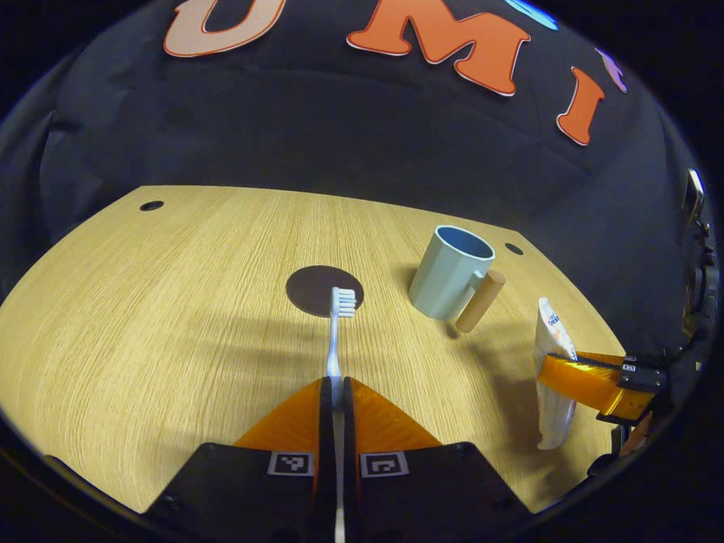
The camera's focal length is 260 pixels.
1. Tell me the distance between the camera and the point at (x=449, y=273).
Approximately 25.9 cm.
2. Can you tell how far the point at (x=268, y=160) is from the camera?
The depth is 46.3 cm.
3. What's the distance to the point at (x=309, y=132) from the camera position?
Depth: 43.2 cm.
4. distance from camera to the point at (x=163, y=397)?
Somewhere near 14.1 cm.
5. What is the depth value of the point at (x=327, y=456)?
Its depth is about 6.7 cm.
